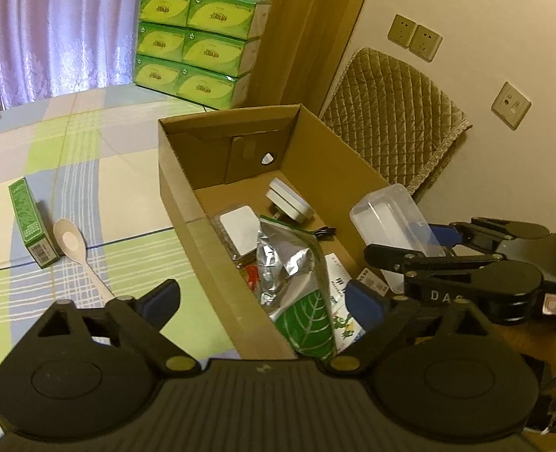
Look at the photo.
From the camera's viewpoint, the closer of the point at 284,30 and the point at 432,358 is the point at 432,358.
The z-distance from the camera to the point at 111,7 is 835 mm.
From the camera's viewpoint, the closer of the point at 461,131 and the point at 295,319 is the point at 295,319.
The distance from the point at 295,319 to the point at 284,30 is 741 mm.
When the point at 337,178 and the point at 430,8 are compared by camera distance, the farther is the point at 430,8.
